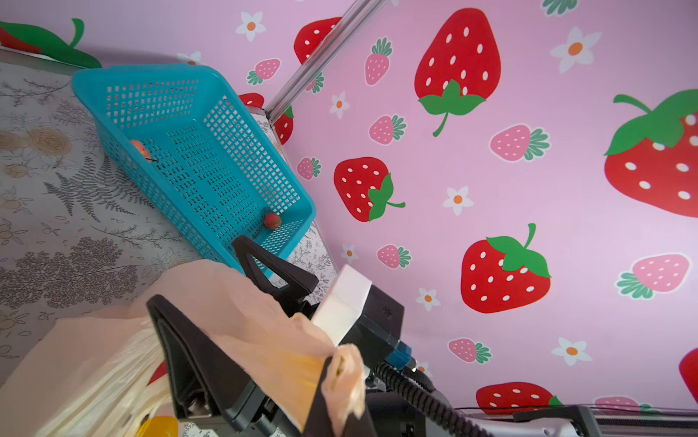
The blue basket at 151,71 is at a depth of 15.0 inches.
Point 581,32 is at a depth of 16.5 inches.
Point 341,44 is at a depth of 24.8 inches.
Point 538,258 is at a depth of 20.3 inches.
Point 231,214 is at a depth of 20.4 inches.
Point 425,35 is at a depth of 21.3 inches.
